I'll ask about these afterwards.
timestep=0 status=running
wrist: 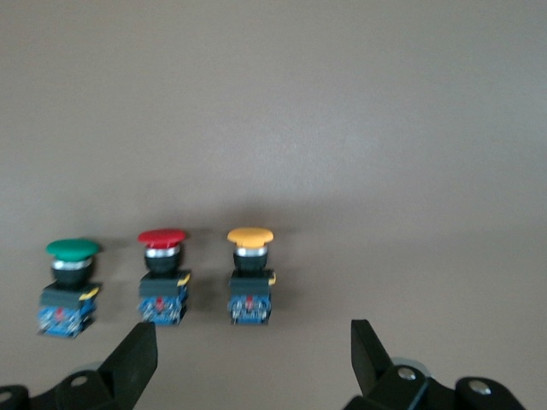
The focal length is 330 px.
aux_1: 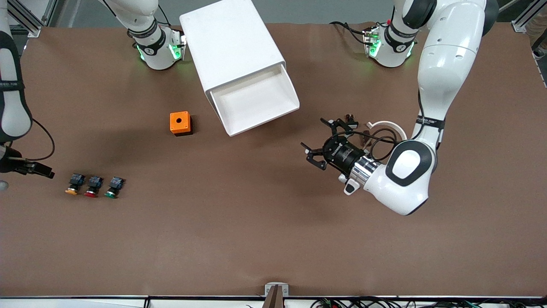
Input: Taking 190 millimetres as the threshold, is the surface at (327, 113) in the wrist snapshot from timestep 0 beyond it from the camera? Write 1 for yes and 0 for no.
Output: 1
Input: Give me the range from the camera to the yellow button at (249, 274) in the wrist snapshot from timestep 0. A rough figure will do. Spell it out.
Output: two hundred eighty-six millimetres
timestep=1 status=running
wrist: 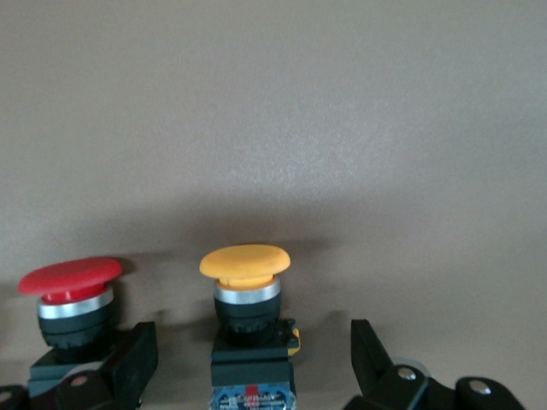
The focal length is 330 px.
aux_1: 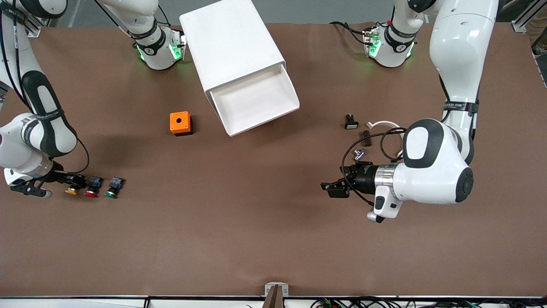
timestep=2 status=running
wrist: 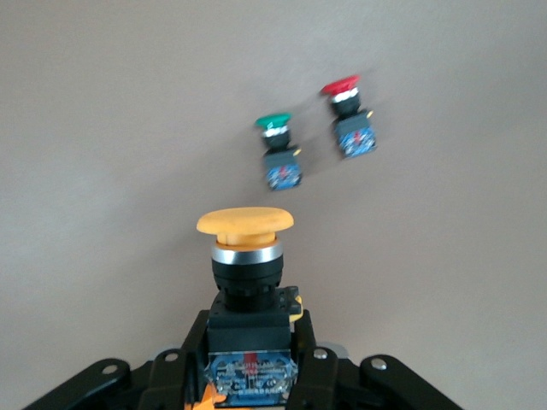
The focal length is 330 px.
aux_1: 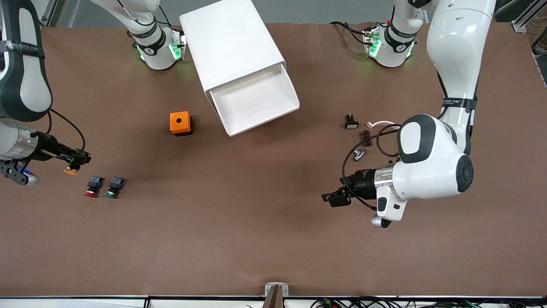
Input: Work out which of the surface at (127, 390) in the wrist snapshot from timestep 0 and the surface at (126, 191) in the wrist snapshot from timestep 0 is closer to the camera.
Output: the surface at (127, 390) in the wrist snapshot from timestep 0
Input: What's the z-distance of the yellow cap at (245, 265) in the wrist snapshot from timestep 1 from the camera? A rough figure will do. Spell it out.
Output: one hundred forty-one millimetres
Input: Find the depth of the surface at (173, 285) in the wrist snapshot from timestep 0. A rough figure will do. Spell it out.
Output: two hundred eighty millimetres
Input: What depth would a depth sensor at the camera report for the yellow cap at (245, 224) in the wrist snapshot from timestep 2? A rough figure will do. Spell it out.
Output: one hundred thirty-three millimetres
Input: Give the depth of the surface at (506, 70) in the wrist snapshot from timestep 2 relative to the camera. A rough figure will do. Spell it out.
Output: three hundred forty-five millimetres
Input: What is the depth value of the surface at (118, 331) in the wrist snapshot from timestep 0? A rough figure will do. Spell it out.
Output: three hundred eight millimetres
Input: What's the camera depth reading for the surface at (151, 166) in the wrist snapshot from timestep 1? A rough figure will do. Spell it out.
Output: one hundred sixty-three millimetres
